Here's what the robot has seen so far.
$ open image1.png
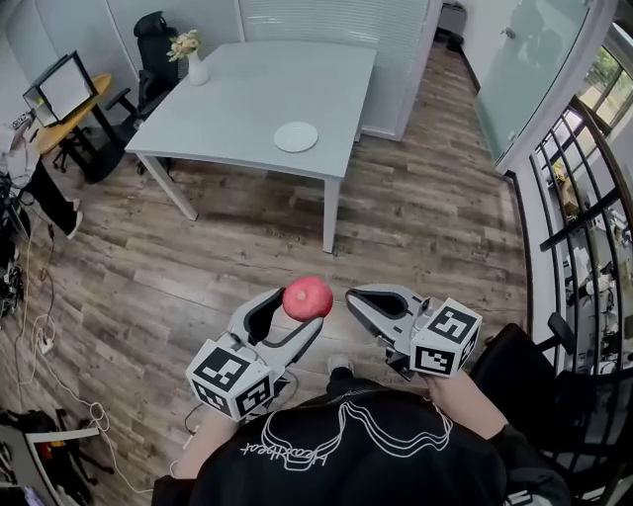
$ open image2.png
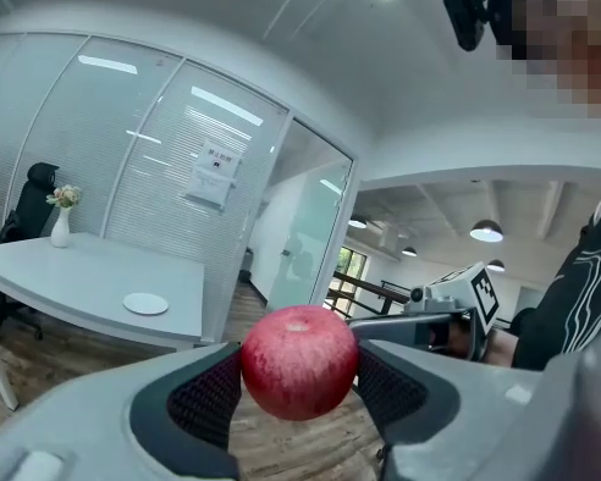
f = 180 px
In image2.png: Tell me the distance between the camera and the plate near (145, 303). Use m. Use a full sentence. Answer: The camera sees the plate near (145, 303) at a depth of 0.52 m.
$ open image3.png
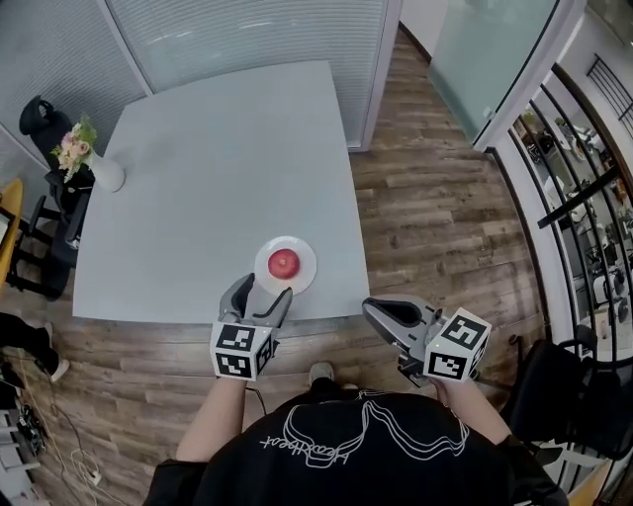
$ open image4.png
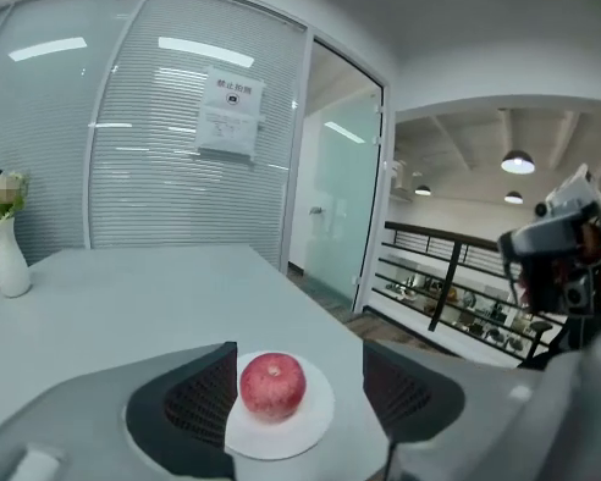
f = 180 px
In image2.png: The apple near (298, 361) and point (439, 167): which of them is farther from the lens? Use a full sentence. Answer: Between the apple near (298, 361) and point (439, 167), the object deeper in the scene is point (439, 167).
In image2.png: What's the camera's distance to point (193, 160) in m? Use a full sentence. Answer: Measured from the camera, point (193, 160) is 1.32 m away.
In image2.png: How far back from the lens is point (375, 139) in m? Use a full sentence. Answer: Point (375, 139) has a depth from the camera of 2.30 m.
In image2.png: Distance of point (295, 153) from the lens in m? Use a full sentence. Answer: The range from the camera to point (295, 153) is 2.25 m.
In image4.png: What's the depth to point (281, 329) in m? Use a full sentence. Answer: The camera's distance to point (281, 329) comes out to 0.33 m.
